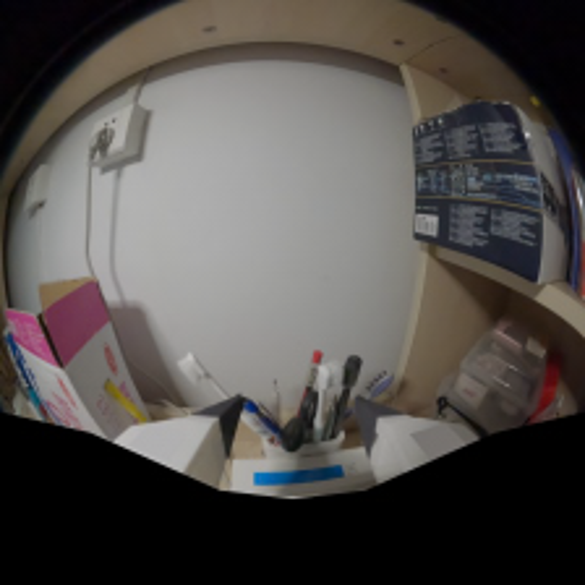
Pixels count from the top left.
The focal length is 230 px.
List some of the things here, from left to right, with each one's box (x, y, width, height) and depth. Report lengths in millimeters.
pen: [240, 400, 42, 44]; 180 mm
white pen holder: [261, 431, 84, 29]; 204 mm
white toothbrush: [313, 366, 19, 75]; 153 mm
pen: [332, 355, 31, 84]; 164 mm

